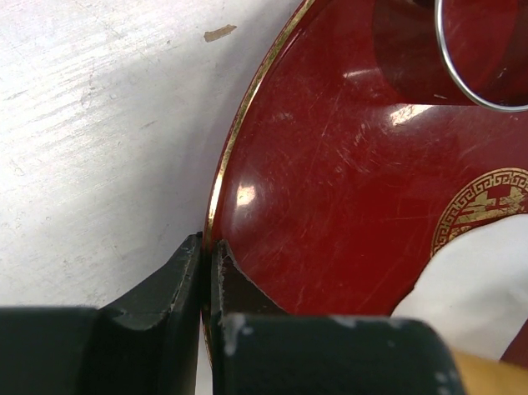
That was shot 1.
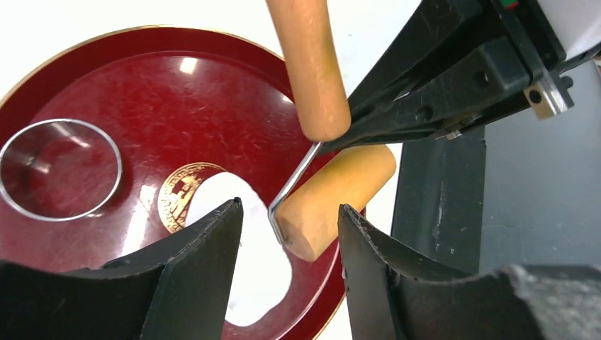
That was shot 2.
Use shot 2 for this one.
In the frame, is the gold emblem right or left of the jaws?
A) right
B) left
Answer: B) left
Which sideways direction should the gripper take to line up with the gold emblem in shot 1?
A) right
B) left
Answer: A) right
